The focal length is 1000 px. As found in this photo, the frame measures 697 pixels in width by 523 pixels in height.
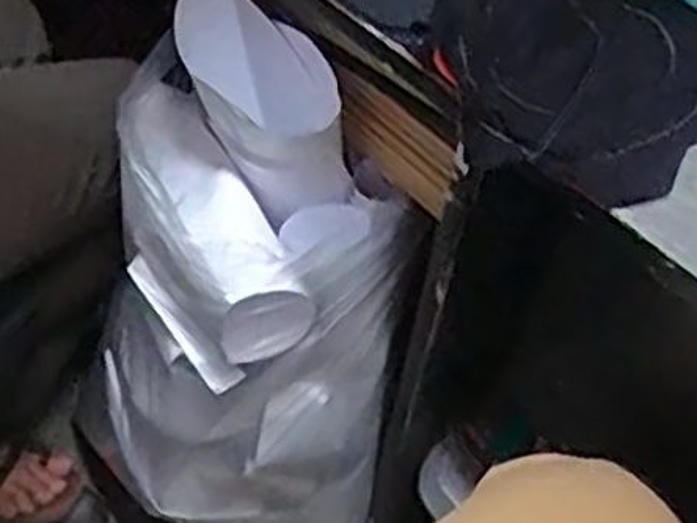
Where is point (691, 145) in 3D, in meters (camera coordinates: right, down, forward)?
(0.157, -0.054, 0.470)

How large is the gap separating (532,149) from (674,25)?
0.397ft

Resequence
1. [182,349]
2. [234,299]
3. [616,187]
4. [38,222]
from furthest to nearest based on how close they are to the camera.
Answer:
[38,222] → [182,349] → [234,299] → [616,187]

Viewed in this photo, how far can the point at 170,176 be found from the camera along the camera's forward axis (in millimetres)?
647

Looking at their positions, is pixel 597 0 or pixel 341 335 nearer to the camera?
pixel 597 0

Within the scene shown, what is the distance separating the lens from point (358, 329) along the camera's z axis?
65.5 centimetres

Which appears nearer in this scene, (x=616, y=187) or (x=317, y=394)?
(x=616, y=187)

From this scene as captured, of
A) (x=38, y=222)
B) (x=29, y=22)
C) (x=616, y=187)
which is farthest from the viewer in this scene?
(x=29, y=22)

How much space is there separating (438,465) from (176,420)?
0.212 meters

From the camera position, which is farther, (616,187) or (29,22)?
(29,22)

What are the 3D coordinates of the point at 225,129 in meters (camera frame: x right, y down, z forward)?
(-0.073, -0.078, 0.586)

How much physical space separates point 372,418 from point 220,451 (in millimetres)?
116

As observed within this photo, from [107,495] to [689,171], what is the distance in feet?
2.370

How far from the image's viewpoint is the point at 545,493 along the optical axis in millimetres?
573

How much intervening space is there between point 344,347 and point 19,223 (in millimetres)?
256

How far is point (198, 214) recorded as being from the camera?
627 millimetres

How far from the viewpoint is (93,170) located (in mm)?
738

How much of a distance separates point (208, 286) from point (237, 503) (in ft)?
0.783

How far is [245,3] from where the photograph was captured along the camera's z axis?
0.595m

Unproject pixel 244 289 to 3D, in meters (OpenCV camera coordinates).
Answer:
(-0.059, 0.016, 0.564)

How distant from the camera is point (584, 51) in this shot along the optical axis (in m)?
0.489

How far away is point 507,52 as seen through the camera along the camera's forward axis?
479 mm

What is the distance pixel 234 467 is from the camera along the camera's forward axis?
2.298 feet
